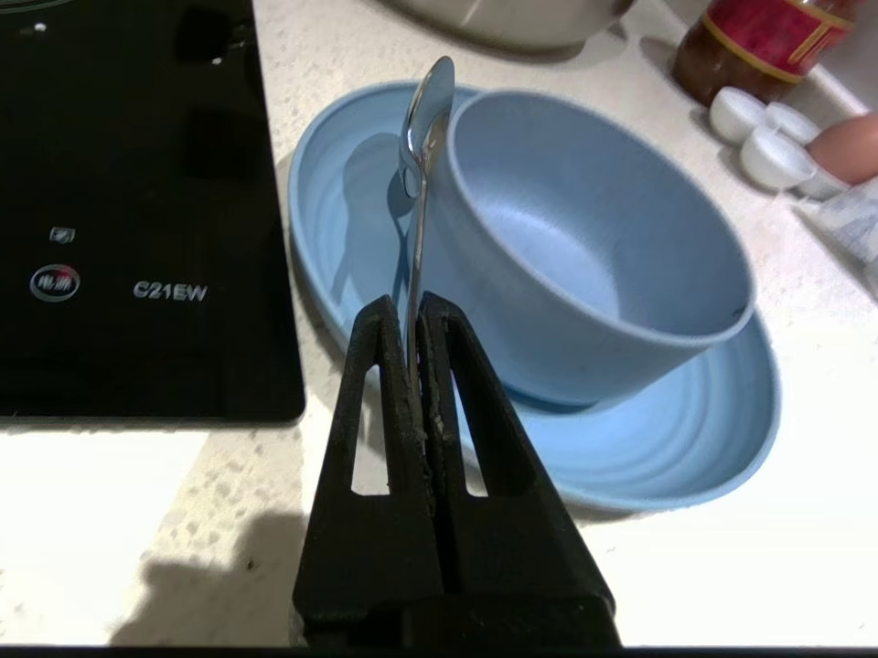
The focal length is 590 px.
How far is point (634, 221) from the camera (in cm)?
24.0
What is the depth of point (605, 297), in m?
0.24
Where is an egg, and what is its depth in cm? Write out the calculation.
Position in the image: (854, 147)
Edge pixels: (845, 120), (873, 176)
Size in the image = √((873 − 845)² + (176 − 120)²) = 63 px
Physical size ≈ 4.0 cm
Depth = focal length × physical size ÷ size in the image = 590 × 4.0 ÷ 63 = 37.5 cm
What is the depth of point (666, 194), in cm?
22.8
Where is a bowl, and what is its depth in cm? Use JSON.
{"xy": [594, 266], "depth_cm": 25.1}
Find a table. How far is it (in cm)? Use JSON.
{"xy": [0, 520], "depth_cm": 13.6}
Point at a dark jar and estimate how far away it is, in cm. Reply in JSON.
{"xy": [755, 37], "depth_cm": 40.4}
